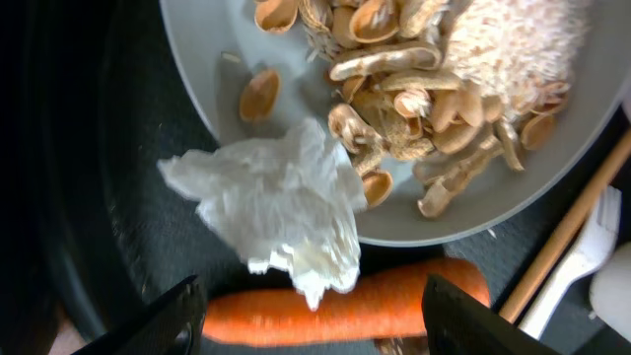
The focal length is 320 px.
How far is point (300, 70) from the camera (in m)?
0.121
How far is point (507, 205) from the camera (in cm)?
14.3
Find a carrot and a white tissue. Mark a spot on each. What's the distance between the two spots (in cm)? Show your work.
Carrot: at (340, 311), depth ≈ 13.5 cm
White tissue: at (271, 211), depth ≈ 9.3 cm
Gap in the image plane ≈ 5.2 cm
Depth gap = 13.5 - 9.3 = 4.2 cm
Distance = sqrt(gap in the image plane^2 + depth gap^2) = sqrt(5.2^2 + 4.2^2) = 6.7 cm
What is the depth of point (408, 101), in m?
0.120
